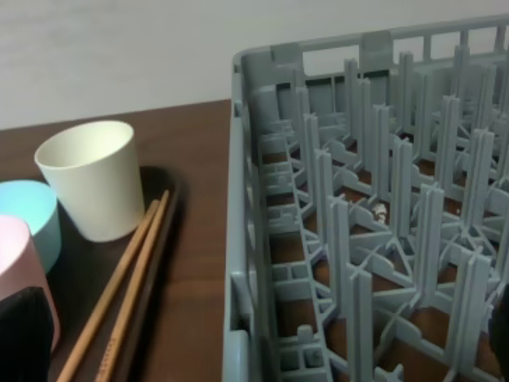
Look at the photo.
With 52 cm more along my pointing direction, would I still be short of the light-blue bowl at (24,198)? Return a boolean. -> False
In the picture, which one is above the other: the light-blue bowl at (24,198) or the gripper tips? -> The light-blue bowl at (24,198).
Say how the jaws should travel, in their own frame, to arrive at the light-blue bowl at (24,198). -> Left: 20.7 cm, then down: 12.0 cm, then forward: 26.5 cm.
